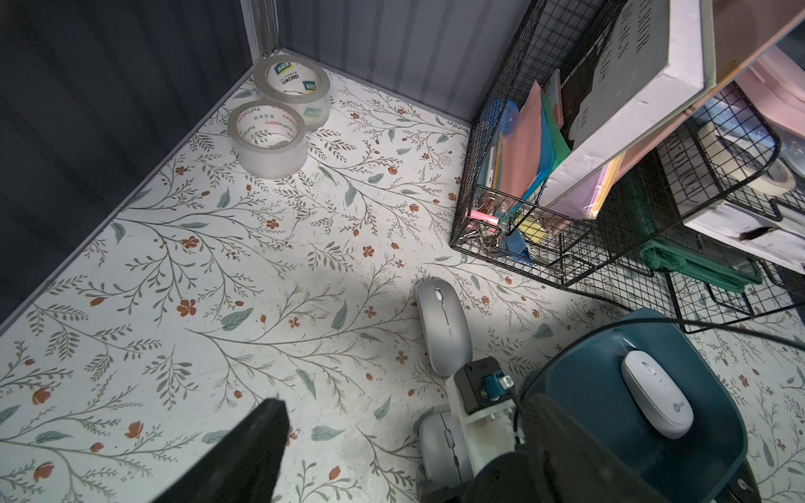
What's the straight-line gap from fingertip to the mouse at 445,329? Reply in plain English.
The gap from the gripper tips to the mouse at 445,329 is around 24 cm.
What's the straight-line gap from fingertip to the white mice? Reply in plain English.
The gap from the gripper tips to the white mice is around 43 cm.
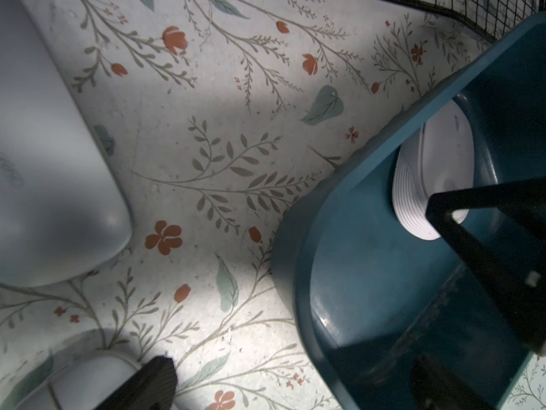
What's the straight-line gap from fingertip to the mouse at 31,211? Reply in plain English.
The gap from the gripper tips to the mouse at 31,211 is around 11 cm.
